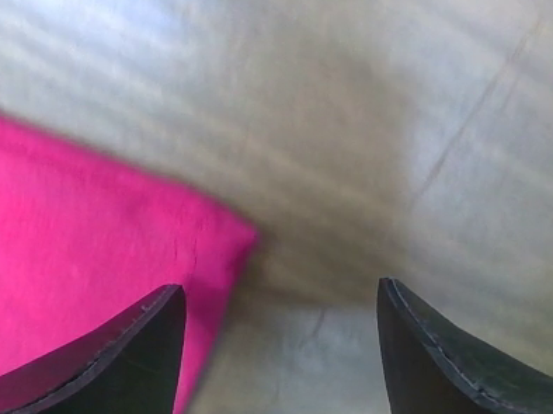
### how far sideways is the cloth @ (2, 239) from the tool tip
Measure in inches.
left: 3.2

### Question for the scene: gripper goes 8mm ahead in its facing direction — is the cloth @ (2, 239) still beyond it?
Yes

